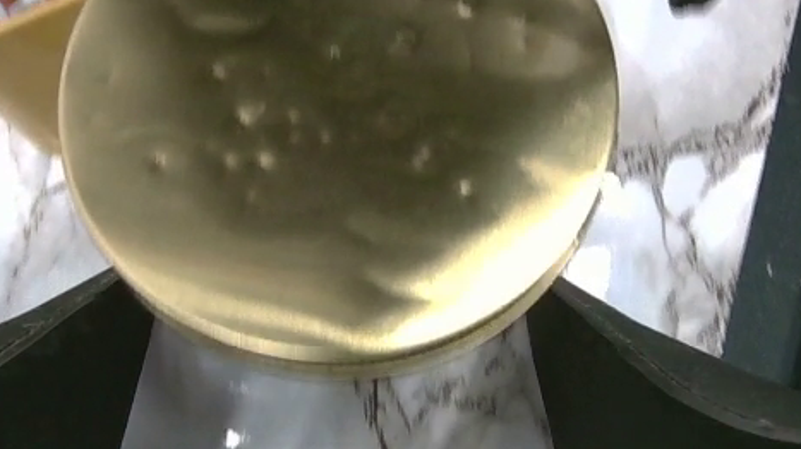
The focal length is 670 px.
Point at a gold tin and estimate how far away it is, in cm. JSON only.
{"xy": [338, 100], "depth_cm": 9.5}
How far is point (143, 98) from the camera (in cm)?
9.6
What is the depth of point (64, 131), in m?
0.095
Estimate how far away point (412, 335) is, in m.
0.085
